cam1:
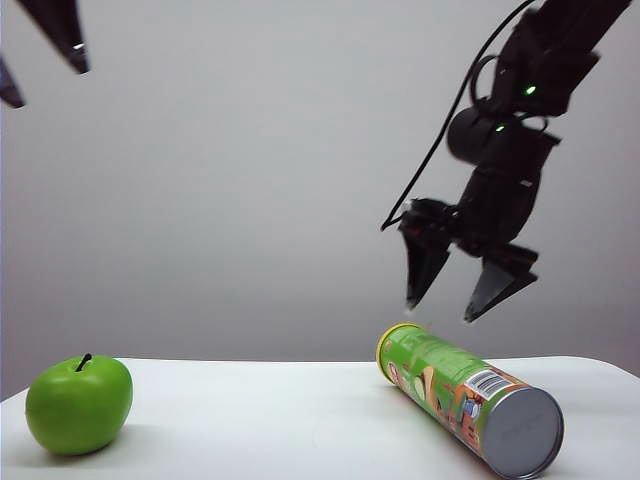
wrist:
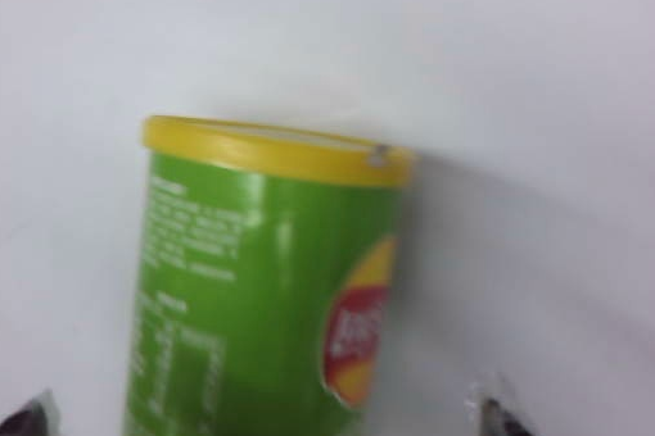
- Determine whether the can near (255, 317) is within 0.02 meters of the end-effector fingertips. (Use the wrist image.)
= no
